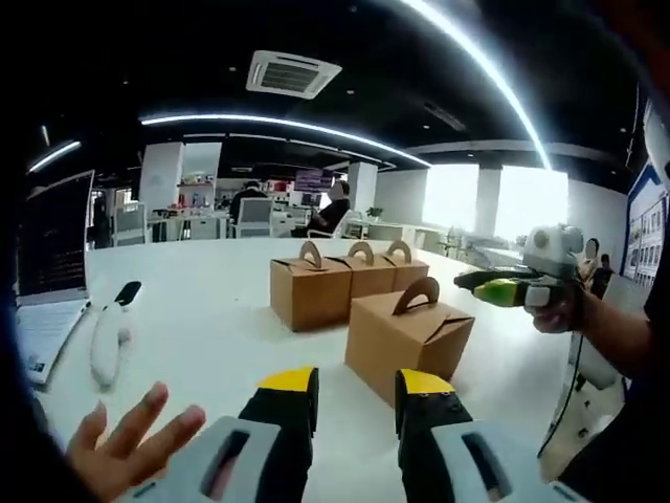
Query: Can you tell how far the point at (449,235) is from the camera?
[A] 4.46 m [B] 8.80 m
Result: A
Query: Is the point at (206,116) nearer to the point the photo was taken from than the point at (446,316)?
[A] Yes [B] No
Result: B
Query: Which is farther away in this picture, the point at (244,367) or the point at (478,244)?
[A] the point at (478,244) [B] the point at (244,367)
Result: A
Query: Work out whether the point at (210,287) or the point at (452,132) is the more distant one.
[A] the point at (452,132) [B] the point at (210,287)
Result: A
